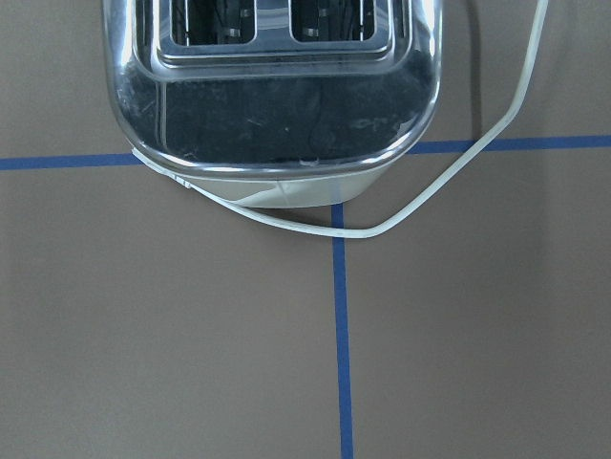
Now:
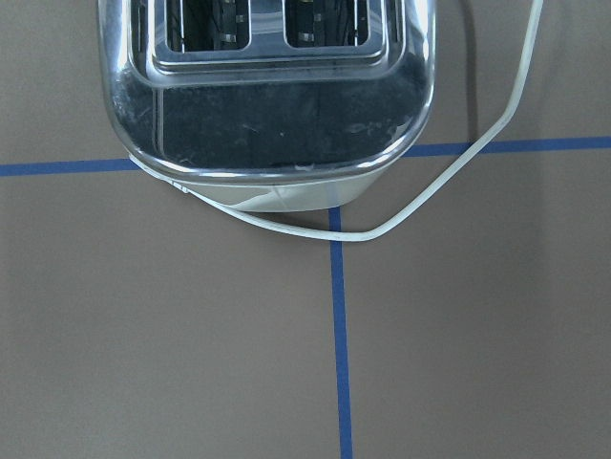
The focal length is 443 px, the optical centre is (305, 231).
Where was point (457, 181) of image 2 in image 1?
[460, 178]
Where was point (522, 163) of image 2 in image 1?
[527, 164]
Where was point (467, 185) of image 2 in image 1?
[470, 184]
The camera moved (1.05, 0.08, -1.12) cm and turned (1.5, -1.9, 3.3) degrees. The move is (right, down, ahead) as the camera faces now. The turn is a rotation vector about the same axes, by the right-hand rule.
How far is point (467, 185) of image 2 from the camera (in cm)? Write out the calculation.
Same point in image 1: (470, 184)
Lens distortion: small
With the camera's turn undone = (470, 184) rotated by (-1.5, 1.9, -3.3) degrees = (484, 185)
Parallax in x = 484 - 467 = 17 px
Pixels from centre = 484 - 305 = 179 px
Depth = (focal length * move right - pixels from centre * move ahead) / parallax = (443 * 1.05 - 179 * (-1.12)) / 17 = (465.15 - (-200.48)) / 17 = 665.63 / 17 = 39.2 cm
